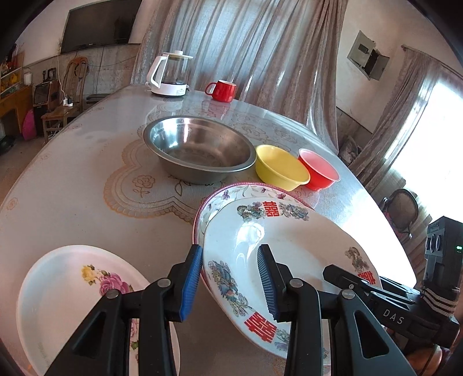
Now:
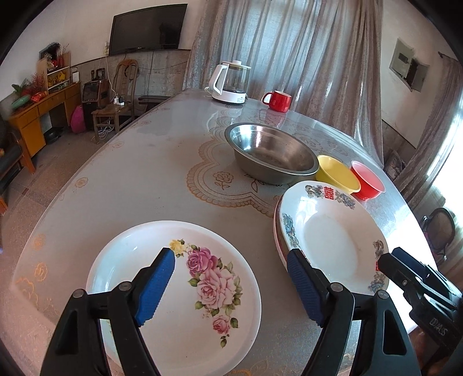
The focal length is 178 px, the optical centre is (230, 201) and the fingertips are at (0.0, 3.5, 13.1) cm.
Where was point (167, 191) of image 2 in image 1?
[83, 206]
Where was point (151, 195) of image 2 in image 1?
[68, 213]
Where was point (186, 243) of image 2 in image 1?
[96, 269]
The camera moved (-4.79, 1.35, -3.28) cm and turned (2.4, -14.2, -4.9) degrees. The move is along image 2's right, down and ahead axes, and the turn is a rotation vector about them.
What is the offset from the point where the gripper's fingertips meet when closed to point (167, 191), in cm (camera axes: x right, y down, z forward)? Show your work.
Same point in image 1: (83, 206)
Lens distortion: too large to triangulate
Estimated depth ≈ 23.5 cm
Right of the camera ≈ -8.6 cm
Down from the camera ≈ -1.4 cm
From the fingertips = (right, down, depth) − fingertips = (-8.6, -1.4, 23.5) − (0.0, 3.5, 13.1) = (-8.6, -4.9, 10.4) cm
Would closing now pinch that exact spot? no
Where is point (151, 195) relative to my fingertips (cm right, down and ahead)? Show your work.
Same point in image 1: (68, 213)
Lens distortion: too large to triangulate
Estimated depth ≈ 22.4 cm
Right of the camera ≈ -10.6 cm
Down from the camera ≈ -0.8 cm
From the fingertips = (right, down, depth) − fingertips = (-10.6, -0.8, 22.4) − (0.0, 3.5, 13.1) = (-10.6, -4.3, 9.3) cm
Would closing now pinch that exact spot? no
